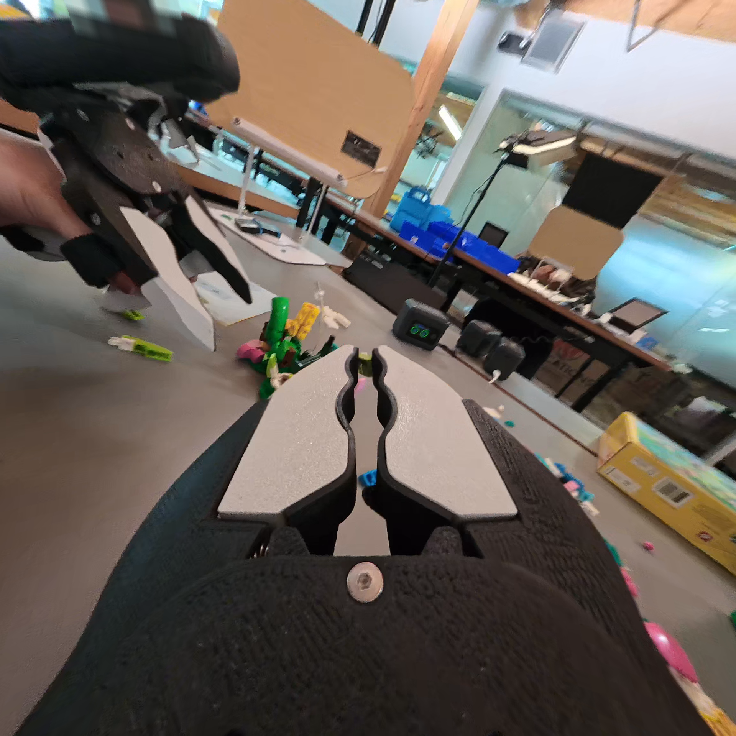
Compare the depth of the model near <286, 342> and the yellow box near <657, 490>; which is closer to the camera? -> Of the model near <286, 342> and the yellow box near <657, 490>, nearest the camera position is the model.
Which of pixel <219, 240> or pixel <57, 202> is the shorter distance from the camera? -> Depth-wise, of pixel <219, 240> and pixel <57, 202>, the nearer is pixel <57, 202>.
What's the depth of pixel <603, 249> in this frame? No need to be exact. -> From the lens, pixel <603, 249> is about 1392 mm away.
Tell me how far it is between the yellow box near <657, 490> and the model near <286, 342>. No need to be exact. -> Going straight from the yellow box near <657, 490> to the model near <286, 342> covers 475 mm.
How far from the camera would you say pixel <47, 160> is? No need to be exact. -> The image puts pixel <47, 160> at a depth of 176 mm.
From the camera, how far is pixel <10, 588>? No need to be exact. -> Measured from the camera, pixel <10, 588> is 107 mm away.
